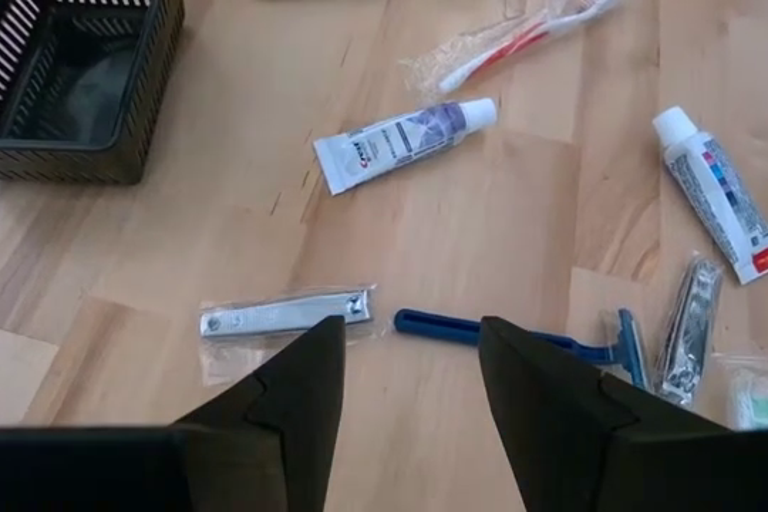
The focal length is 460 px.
What left/right and up/down correction puts the wrapped red toothbrush at (512, 41) dead ahead of the jaws? Answer: Right by 7.6 centimeters, up by 8.6 centimeters
The gripper tips — how far from the blue razor at (462, 330)? Answer: 11.2 centimeters
Estimate how much forward motion is left before the fingertips draw level with the packed nail clipper at (283, 313). Answer: 9.4 centimeters
Could you work out how far sideways the hand must move to line up with the packed nail clipper at (283, 313)? Answer: Left by 5.2 centimeters
how much further does the gripper need to advance to be level with the wrapped red toothbrush at (512, 41) Answer: 21.9 centimeters
